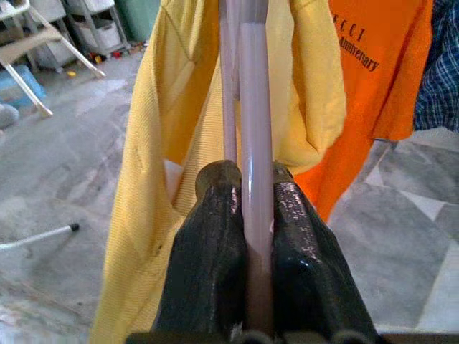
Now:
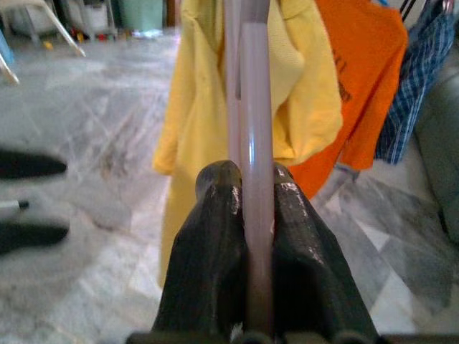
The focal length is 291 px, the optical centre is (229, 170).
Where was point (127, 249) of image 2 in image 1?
hidden
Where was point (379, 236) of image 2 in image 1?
[432, 205]
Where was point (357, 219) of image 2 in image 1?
[403, 190]
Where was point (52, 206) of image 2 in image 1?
[100, 224]
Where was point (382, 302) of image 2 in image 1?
[445, 275]
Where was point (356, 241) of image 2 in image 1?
[405, 213]
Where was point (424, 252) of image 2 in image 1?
out of view
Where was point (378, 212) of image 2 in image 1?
[426, 179]
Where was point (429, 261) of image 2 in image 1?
out of view
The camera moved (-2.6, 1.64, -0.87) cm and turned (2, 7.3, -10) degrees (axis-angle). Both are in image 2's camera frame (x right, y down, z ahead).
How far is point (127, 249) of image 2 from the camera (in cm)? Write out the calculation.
Match in image 1: hidden, so can't triangulate
Estimated depth ≈ 93.0 cm
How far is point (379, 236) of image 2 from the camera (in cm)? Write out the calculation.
Match in image 1: (432, 205)
Lens distortion: small
Corrected for the turn = (432, 205) rotated by (-2, -7.3, 10) degrees = (373, 242)
Shift in x = 373 - 379 = -6 px, too small to triangulate
Estimated depth ≈ 109.7 cm
